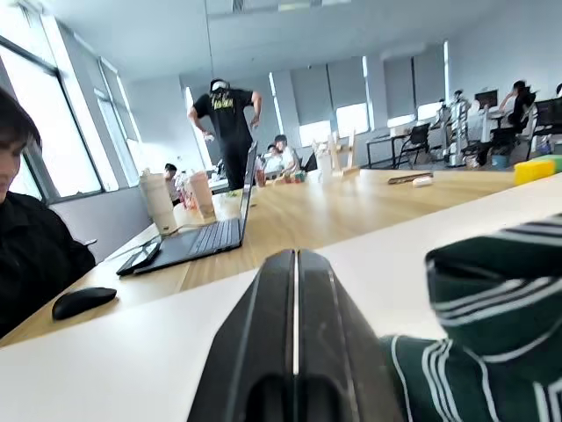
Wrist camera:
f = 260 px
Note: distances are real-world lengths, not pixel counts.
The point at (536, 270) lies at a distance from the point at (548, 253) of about 0.6 centimeters.
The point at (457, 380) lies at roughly 10.2 centimeters from the camera.
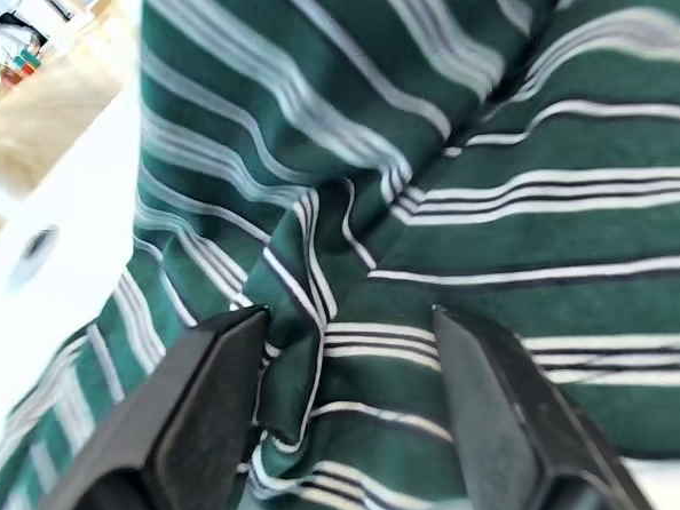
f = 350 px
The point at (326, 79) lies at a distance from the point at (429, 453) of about 9.9 centimeters.
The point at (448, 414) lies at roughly 8.2 centimeters from the camera.
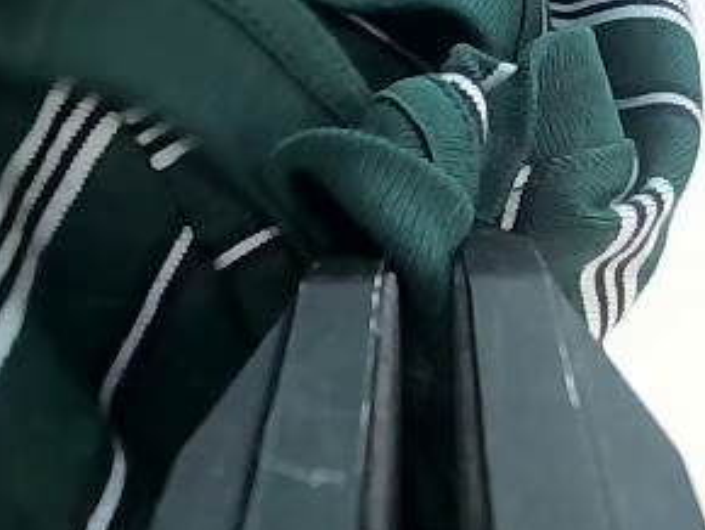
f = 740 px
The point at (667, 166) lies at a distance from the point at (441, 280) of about 4.6 centimeters.
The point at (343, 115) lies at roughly 8.4 centimeters from the camera.
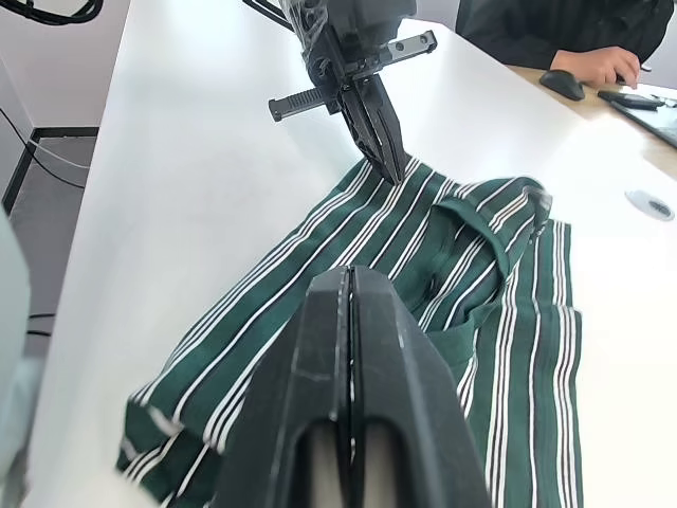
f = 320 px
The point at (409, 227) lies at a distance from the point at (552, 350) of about 13.4 centimeters.
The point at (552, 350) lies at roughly 21.4 centimeters from the camera.
